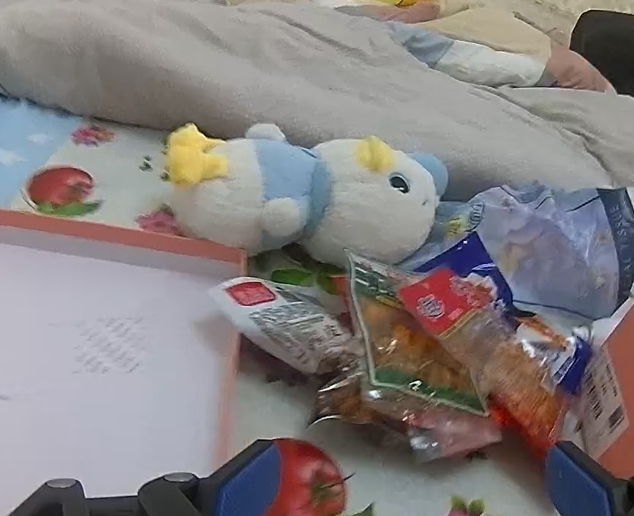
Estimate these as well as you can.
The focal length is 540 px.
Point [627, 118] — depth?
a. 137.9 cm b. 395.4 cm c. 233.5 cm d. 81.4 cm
d. 81.4 cm
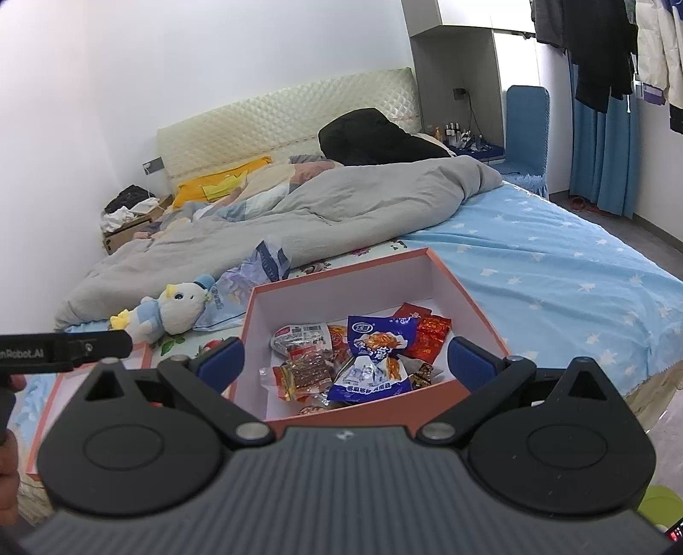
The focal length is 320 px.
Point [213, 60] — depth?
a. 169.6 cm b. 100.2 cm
a. 169.6 cm
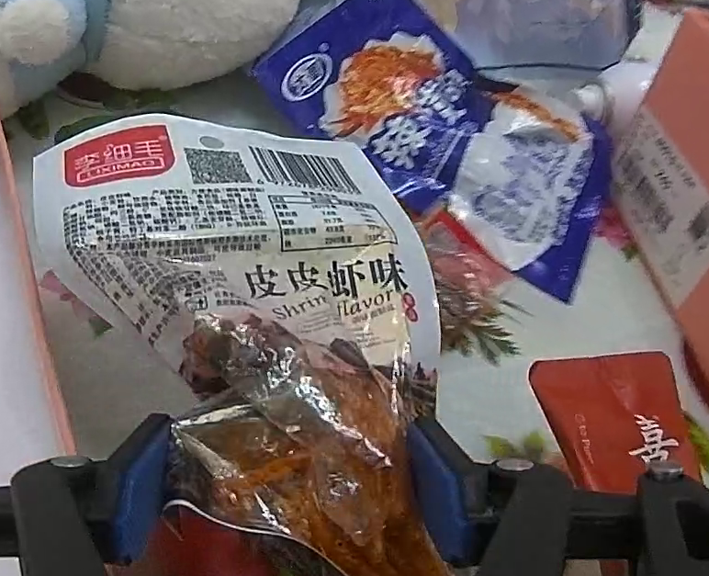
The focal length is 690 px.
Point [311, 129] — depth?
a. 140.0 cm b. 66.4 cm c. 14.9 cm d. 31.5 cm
d. 31.5 cm
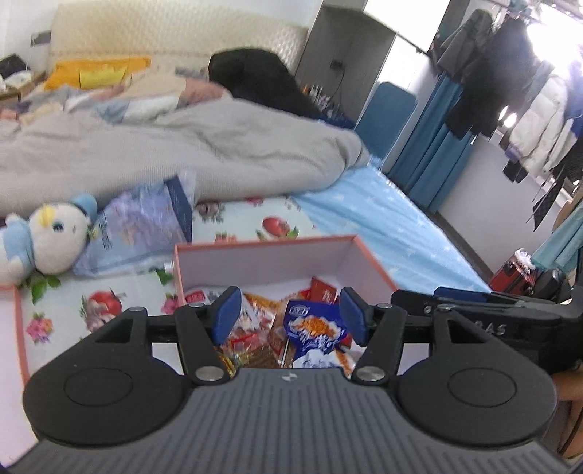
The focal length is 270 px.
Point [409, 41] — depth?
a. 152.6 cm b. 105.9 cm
a. 152.6 cm
